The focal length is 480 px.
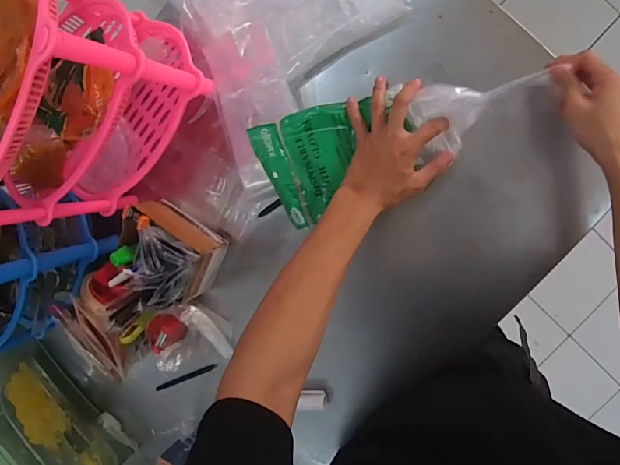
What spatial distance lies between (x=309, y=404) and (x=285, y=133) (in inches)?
15.01

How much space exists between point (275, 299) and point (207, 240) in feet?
0.838

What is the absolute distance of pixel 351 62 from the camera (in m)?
0.614

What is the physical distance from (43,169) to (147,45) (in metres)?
0.232

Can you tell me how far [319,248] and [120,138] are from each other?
1.217 ft

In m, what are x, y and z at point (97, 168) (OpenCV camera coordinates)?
(-0.335, -0.098, 0.687)

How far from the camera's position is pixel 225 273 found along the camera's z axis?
73.0 centimetres

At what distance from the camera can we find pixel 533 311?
1.434 meters

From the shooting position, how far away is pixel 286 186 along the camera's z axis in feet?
2.034

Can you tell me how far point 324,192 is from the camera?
622mm

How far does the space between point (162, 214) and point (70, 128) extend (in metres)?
0.184

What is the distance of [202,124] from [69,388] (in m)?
0.591

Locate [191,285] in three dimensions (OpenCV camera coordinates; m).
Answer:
(-0.164, 0.072, 0.642)

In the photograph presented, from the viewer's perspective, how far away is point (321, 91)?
630 millimetres

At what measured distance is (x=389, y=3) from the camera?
0.579 meters

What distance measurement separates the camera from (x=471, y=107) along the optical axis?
544 mm

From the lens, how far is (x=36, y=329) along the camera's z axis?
74.7cm

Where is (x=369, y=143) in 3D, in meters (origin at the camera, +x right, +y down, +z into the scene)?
(0.071, -0.109, 0.573)
